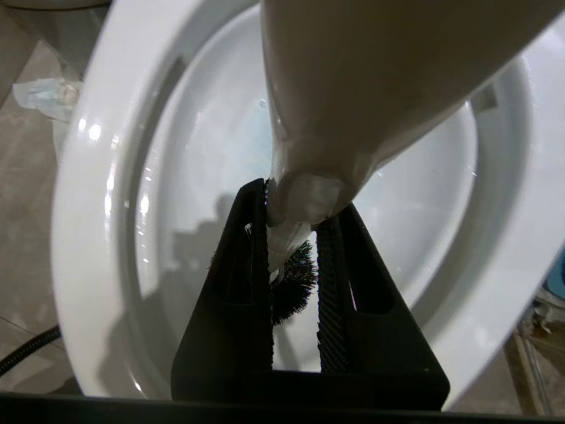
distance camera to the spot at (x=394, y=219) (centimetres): 40
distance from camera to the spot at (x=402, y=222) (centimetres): 40
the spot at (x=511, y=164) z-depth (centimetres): 31
